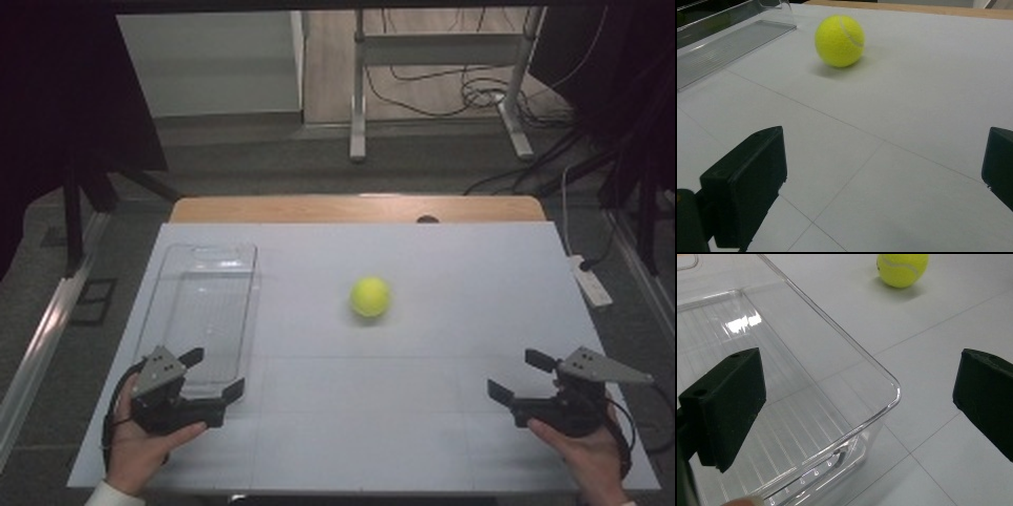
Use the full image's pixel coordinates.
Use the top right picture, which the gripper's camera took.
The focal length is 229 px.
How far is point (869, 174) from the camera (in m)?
0.190
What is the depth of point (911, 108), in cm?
24.0
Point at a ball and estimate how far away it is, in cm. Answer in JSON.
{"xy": [840, 41], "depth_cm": 28.3}
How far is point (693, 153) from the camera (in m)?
0.244
